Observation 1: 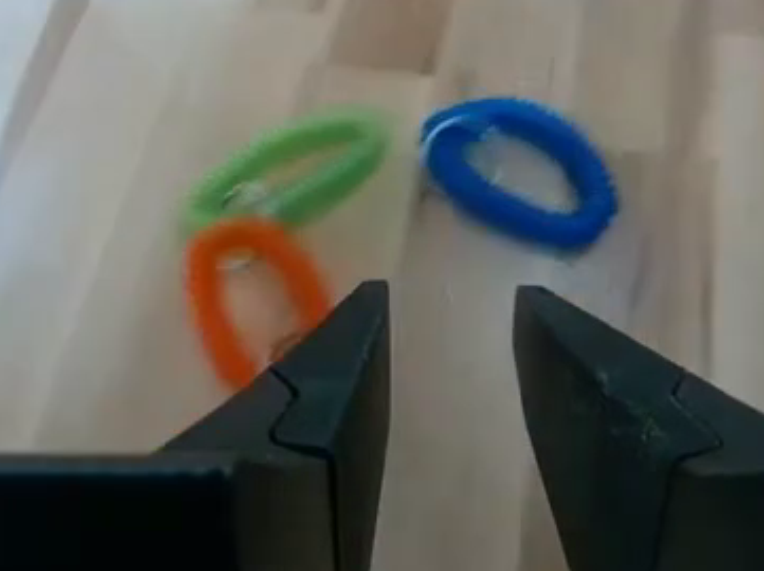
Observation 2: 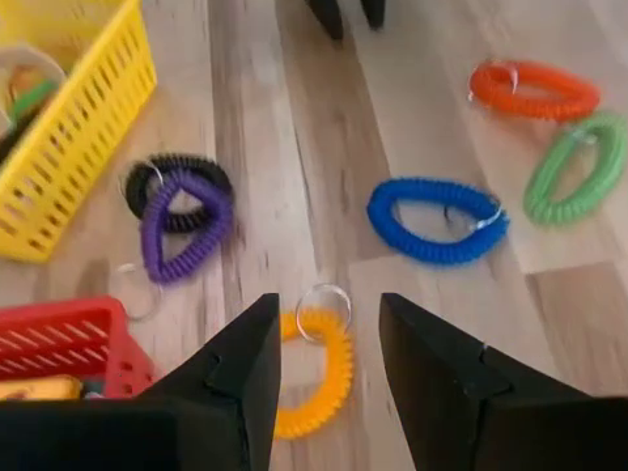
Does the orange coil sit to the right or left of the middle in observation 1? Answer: left
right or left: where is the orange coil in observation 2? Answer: right
